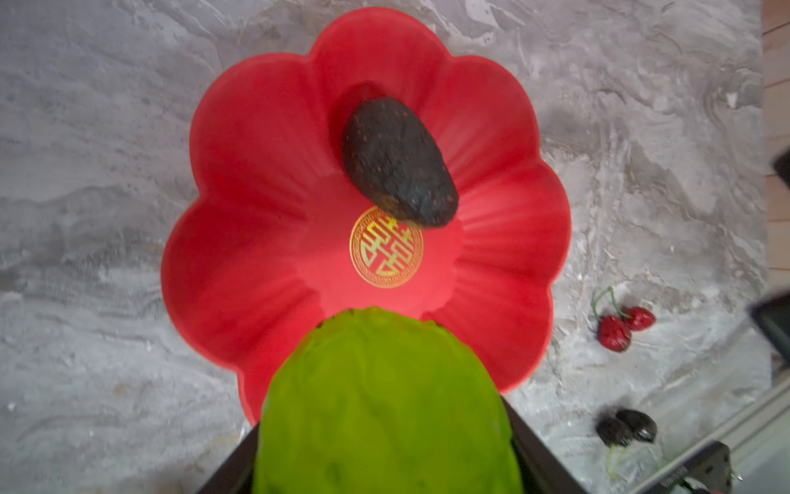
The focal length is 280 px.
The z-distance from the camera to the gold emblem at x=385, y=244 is 21.5 cm.
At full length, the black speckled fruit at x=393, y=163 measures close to 8.6 cm.
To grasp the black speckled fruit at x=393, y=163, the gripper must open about 5.2 cm.
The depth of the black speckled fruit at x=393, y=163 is 15.8 cm.
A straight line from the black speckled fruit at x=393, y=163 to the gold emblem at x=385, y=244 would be 7.0 cm long.
